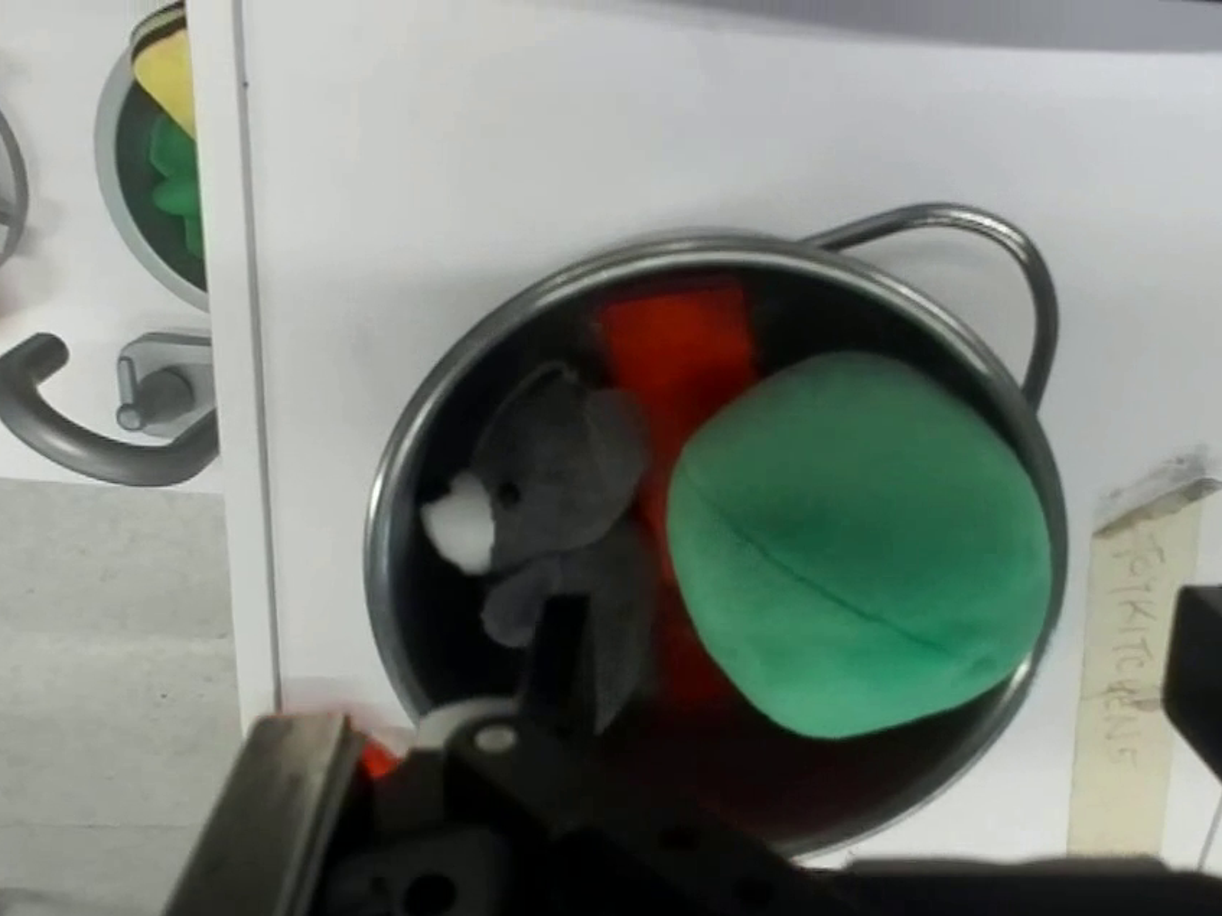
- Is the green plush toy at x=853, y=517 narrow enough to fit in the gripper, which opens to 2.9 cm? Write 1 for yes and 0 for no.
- 0
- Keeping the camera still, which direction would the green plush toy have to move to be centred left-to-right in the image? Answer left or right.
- left
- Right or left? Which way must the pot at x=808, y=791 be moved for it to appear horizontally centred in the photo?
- left
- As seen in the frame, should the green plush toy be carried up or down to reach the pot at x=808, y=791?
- down
